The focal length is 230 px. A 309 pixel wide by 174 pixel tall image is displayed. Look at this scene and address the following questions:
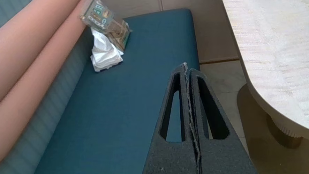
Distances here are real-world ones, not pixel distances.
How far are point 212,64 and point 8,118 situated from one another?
4.726 feet

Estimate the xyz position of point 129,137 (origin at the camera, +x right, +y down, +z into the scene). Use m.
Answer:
(-0.080, 0.166, 0.757)

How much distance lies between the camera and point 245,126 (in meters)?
1.194

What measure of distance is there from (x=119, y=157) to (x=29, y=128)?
0.990ft

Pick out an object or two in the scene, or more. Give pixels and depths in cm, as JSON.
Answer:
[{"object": "dark blue bench seat", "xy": [122, 100], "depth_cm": 90.4}]

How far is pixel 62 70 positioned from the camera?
954 millimetres

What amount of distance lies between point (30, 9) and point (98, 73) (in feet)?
1.301

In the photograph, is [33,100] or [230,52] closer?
[33,100]

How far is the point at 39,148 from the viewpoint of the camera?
2.522 feet

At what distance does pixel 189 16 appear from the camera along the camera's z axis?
1.409 m

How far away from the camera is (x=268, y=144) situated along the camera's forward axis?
109.2 centimetres

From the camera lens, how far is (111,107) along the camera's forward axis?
2.906 ft

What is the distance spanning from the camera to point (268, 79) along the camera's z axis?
0.372 metres

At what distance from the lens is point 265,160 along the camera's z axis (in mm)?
1041

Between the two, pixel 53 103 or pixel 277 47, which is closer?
pixel 277 47

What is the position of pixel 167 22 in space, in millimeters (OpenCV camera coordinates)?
(82, -390, 1353)

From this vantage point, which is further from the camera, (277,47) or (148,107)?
(148,107)

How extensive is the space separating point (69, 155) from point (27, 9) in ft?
1.664
